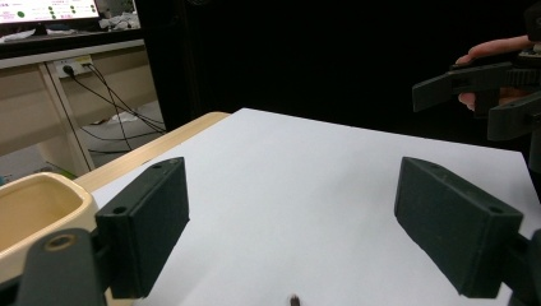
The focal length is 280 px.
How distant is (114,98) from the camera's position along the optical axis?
152.4cm

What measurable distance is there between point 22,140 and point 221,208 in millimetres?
1424

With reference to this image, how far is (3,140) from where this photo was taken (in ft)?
3.957

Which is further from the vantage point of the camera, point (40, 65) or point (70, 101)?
point (70, 101)

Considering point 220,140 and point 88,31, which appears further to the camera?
point 88,31

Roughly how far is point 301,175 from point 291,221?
0.311 ft

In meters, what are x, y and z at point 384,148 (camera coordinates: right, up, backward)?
(0.186, 0.008, -0.452)

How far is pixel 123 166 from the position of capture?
48.9 centimetres

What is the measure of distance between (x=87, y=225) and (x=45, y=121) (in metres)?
1.494

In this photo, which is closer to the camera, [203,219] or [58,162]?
[203,219]

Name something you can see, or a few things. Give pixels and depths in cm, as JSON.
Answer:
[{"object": "cup", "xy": [32, 216], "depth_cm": 21.2}]

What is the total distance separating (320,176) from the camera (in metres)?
0.390

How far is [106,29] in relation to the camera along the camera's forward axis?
1.605m

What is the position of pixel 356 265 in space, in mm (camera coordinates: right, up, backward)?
(81, -106, -260)

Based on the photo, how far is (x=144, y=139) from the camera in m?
1.866

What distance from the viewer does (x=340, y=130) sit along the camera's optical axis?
0.523m

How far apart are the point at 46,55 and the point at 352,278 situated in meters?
1.420

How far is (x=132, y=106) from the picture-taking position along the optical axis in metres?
1.635
